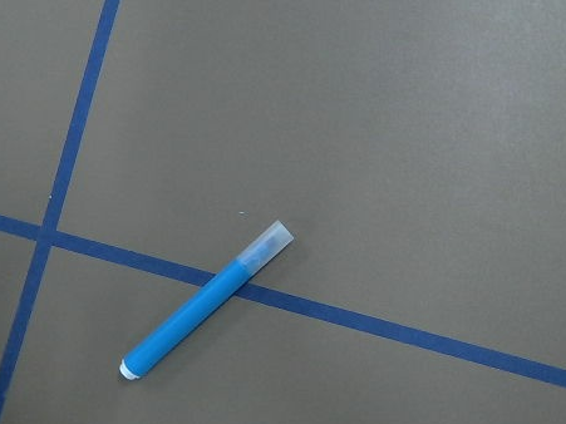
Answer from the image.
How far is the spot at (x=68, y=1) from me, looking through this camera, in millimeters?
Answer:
392mm.
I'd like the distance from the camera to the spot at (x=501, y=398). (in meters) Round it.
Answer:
0.34m.
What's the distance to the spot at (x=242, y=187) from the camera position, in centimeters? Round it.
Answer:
37cm.
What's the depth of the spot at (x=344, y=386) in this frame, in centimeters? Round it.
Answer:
35cm.
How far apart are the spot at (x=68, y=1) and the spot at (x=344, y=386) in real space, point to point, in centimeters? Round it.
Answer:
31cm.
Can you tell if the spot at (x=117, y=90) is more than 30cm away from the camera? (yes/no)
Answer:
Yes.
